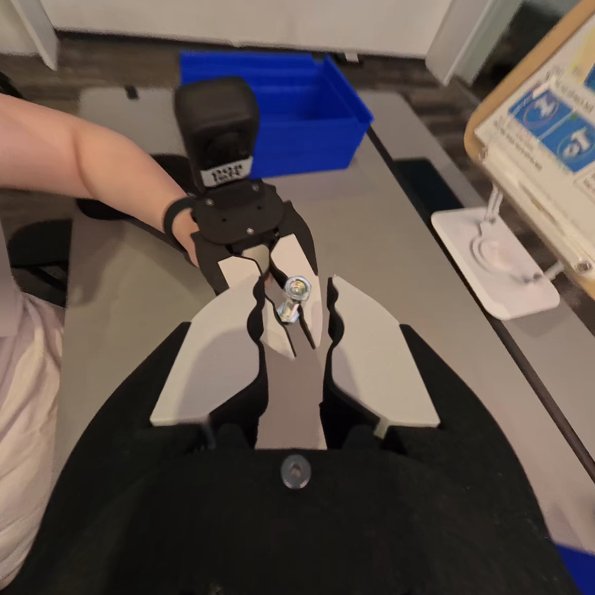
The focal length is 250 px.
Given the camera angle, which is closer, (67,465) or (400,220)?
(67,465)

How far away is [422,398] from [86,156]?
1.464ft

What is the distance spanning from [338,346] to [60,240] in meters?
0.60

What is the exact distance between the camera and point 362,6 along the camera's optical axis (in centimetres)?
217.8

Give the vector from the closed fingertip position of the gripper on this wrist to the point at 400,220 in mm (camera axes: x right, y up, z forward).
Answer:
(196, 135, 329)

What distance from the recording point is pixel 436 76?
2.65 metres

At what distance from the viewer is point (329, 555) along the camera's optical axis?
0.04 metres

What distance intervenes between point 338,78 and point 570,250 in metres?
0.48

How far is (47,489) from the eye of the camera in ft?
0.91

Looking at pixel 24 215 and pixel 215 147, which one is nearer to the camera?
pixel 215 147

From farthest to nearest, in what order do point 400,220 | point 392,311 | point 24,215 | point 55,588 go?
point 24,215 > point 400,220 > point 392,311 > point 55,588

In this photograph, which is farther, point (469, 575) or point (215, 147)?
point (215, 147)

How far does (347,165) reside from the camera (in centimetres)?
50.3

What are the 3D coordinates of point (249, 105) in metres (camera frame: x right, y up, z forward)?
(-0.027, 0.105, 0.137)

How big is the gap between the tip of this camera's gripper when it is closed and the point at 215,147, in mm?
96

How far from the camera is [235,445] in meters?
0.06

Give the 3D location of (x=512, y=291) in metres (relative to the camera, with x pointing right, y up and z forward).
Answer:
(0.368, 0.011, 0.429)

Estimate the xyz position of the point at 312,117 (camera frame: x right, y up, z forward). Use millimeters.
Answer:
(36, 417, 578)

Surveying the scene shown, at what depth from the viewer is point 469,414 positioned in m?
0.06

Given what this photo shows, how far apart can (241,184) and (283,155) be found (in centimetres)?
26.2

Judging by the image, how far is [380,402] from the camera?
0.07m

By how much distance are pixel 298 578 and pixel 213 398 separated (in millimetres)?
40

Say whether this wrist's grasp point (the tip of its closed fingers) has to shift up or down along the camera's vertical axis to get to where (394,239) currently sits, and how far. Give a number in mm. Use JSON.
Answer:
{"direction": "up", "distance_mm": 94}

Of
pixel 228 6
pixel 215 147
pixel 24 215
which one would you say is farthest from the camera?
pixel 228 6

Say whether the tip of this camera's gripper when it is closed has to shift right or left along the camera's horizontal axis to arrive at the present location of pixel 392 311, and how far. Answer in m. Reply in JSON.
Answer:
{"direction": "right", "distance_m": 0.146}

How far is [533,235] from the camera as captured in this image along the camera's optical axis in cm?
166.8

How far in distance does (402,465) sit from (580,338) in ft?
1.88
